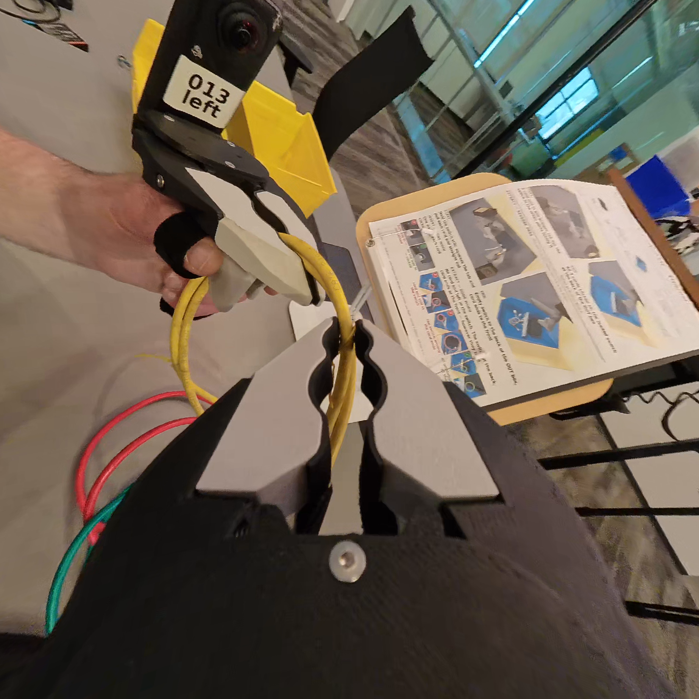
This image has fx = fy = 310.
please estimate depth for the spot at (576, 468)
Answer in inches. 109.8
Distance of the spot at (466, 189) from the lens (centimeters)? 44.2
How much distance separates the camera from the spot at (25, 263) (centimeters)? 31.6
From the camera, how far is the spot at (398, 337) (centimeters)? 36.9
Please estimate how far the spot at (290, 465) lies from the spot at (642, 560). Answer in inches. 169.2
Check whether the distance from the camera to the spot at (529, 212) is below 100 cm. Yes
